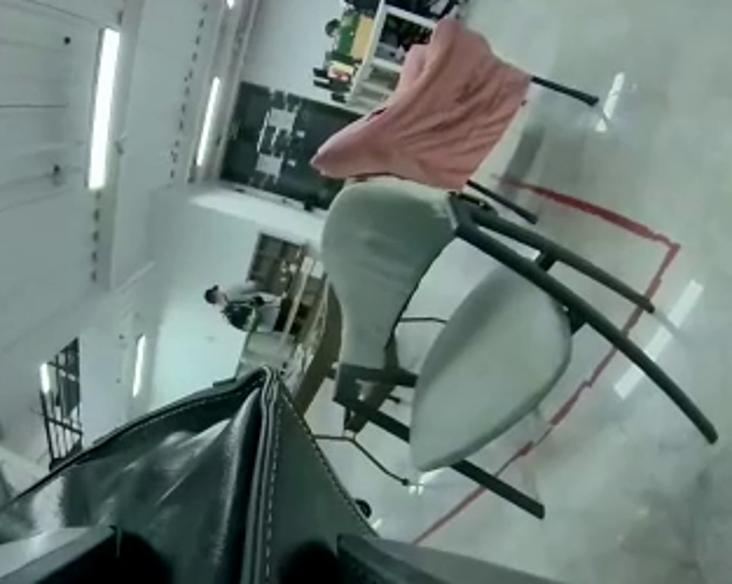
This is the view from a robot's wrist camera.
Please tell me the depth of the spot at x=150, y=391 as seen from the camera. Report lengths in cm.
416
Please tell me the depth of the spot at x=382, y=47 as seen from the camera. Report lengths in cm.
305
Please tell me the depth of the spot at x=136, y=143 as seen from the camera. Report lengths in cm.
306
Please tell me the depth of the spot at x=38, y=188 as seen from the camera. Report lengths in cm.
187
